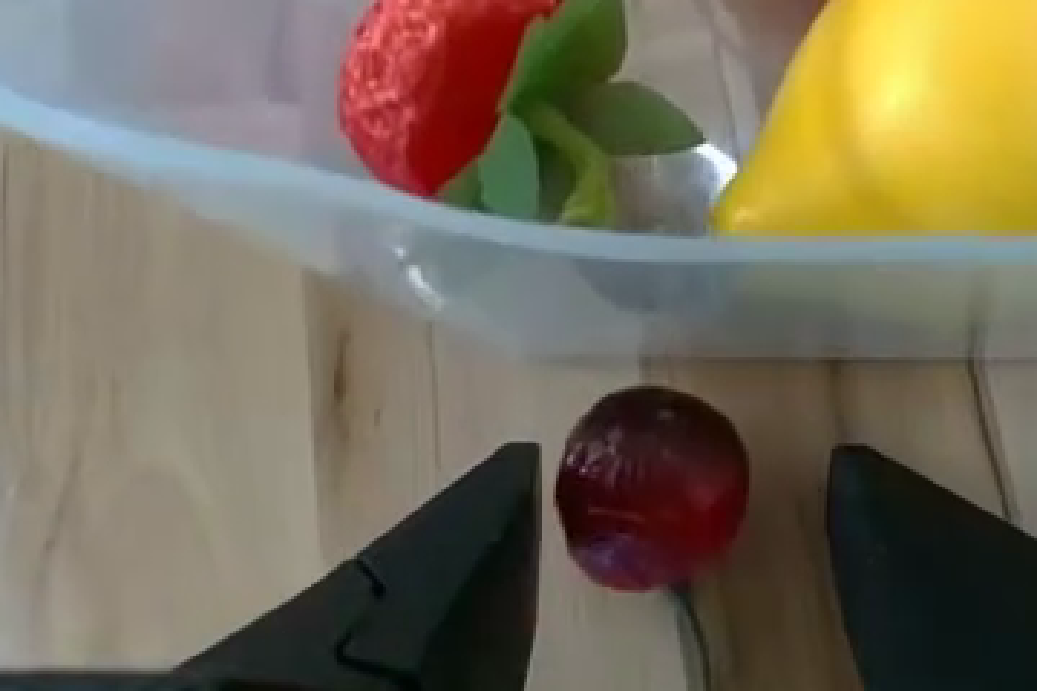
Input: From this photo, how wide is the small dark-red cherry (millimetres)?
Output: That'd be about 21 millimeters.
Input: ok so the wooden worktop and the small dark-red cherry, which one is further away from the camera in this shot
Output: The wooden worktop is the farther one.
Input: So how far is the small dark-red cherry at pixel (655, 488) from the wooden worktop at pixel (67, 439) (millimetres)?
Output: That's roughly 79 millimeters.
